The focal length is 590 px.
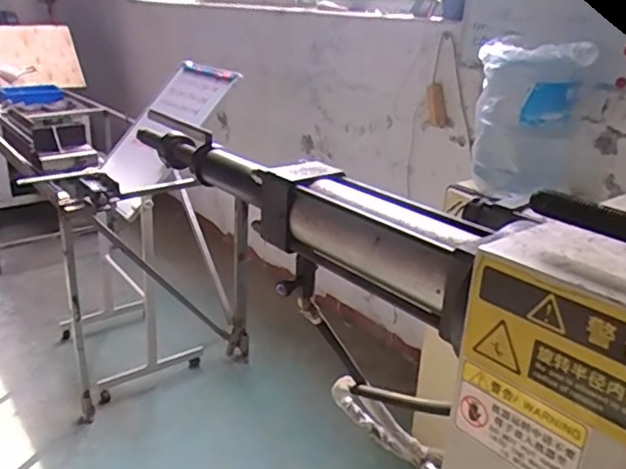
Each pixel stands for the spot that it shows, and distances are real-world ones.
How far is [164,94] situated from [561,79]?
1594 millimetres

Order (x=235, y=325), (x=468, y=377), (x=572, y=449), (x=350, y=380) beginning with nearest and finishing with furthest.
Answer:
1. (x=572, y=449)
2. (x=468, y=377)
3. (x=350, y=380)
4. (x=235, y=325)

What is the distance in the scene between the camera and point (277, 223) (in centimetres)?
80.9

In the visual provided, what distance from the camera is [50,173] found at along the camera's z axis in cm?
211.8

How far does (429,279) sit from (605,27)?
4.887 feet

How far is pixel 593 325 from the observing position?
441mm

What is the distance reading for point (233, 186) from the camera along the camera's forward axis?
3.458 feet

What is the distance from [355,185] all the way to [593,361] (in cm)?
41.4

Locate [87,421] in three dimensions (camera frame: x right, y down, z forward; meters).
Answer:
(-0.835, 0.694, 2.176)

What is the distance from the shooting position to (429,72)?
2192mm

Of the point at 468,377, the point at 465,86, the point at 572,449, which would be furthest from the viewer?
the point at 465,86

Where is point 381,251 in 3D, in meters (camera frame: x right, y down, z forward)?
(0.077, 0.020, 0.678)

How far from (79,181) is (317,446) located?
4.245 feet

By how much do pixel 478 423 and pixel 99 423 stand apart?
1.93 metres

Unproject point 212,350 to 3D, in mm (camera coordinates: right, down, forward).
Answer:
(-430, 498, 2537)

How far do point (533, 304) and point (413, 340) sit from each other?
2171 millimetres

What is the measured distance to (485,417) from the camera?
53.8 cm

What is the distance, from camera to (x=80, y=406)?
2212 mm

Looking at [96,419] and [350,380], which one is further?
[96,419]

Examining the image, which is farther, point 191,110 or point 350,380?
point 191,110

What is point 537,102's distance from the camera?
1599 millimetres

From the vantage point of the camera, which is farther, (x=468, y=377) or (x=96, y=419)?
(x=96, y=419)

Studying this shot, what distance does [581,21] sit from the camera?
1833mm
